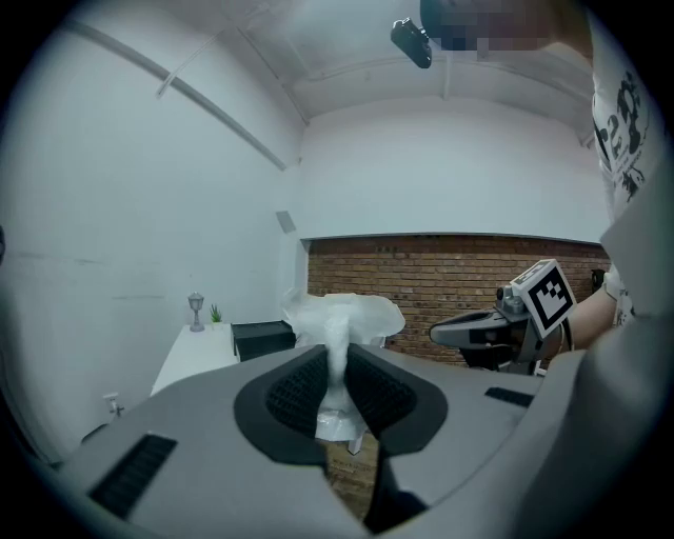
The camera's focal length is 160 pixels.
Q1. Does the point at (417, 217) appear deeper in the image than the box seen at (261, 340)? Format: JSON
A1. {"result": true}

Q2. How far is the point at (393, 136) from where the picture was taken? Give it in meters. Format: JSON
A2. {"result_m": 1.441}

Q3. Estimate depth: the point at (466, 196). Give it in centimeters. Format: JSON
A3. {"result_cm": 119.9}

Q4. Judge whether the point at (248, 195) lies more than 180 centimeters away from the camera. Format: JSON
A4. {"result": false}

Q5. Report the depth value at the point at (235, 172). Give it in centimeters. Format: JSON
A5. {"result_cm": 106.0}

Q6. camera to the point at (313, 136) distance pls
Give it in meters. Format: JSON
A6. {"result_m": 1.771}

